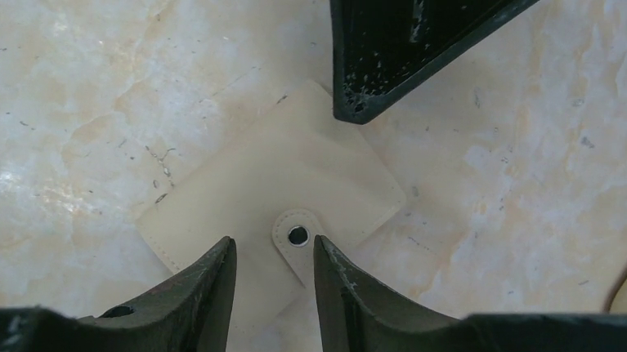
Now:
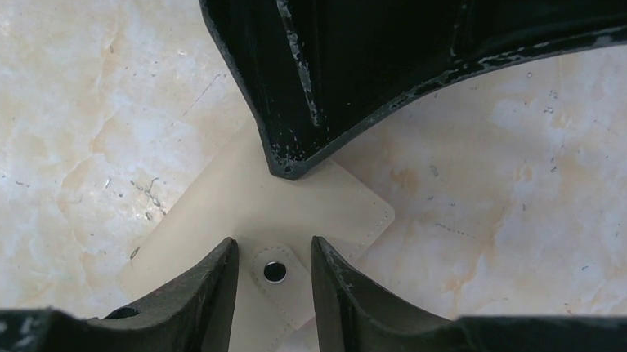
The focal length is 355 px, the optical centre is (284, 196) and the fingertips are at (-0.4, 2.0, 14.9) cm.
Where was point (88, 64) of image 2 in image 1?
[131, 25]
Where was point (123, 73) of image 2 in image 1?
[165, 42]
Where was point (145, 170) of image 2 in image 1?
[163, 138]
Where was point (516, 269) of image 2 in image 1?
[462, 286]
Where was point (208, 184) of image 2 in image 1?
[228, 163]
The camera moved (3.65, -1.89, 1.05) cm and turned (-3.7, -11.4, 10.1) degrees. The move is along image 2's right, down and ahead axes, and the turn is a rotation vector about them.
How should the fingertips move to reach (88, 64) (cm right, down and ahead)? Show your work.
Match in image 1: (131, 25)
Lens distortion: small
Without the rotation = (131, 25) rotated by (3.7, 11.4, -10.1) degrees = (178, 32)
Shift in x = 178 - 88 = 90 px
Pixels from centre = 178 - 284 = -106 px
Depth = (focal length · move right - pixels from centre · move ahead) / shift = (355 · 3.65 - (-106) · 1.05) / 90 = (1295.75 - (-111.3)) / 90 = 1407.05 / 90 = 15.6 cm
Right of the camera = (x - centre x) · depth / focal length = (88 - 284) · 15.6 / 355 = -8.6 cm
Down from the camera = (y - centre y) · depth / focal length = (64 - 196) · 15.6 / 355 = -5.8 cm
From the fingertips = (right, down, depth) - fingertips = (-8.6, -5.8, 15.6) - (-0.4, 2.0, 14.9) = (-8.2, -7.8, 0.7) cm
Between the fingers? no
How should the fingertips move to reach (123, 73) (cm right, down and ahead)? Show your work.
Match in image 1: (165, 42)
Lens distortion: small
Without the rotation = (165, 42) rotated by (3.7, 11.4, -10.1) degrees = (211, 40)
Shift in x = 211 - 123 = 88 px
Pixels from centre = 211 - 284 = -73 px
Depth = (focal length · move right - pixels from centre · move ahead) / shift = (355 · 3.65 - (-73) · 1.05) / 88 = (1295.75 - (-76.65)) / 88 = 1372.4 / 88 = 15.6 cm
Right of the camera = (x - centre x) · depth / focal length = (123 - 284) · 15.6 / 355 = -7.1 cm
Down from the camera = (y - centre y) · depth / focal length = (73 - 196) · 15.6 / 355 = -5.4 cm
From the fingertips = (right, down, depth) - fingertips = (-7.1, -5.4, 15.6) - (-0.4, 2.0, 14.9) = (-6.7, -7.4, 0.7) cm
Between the fingers? no
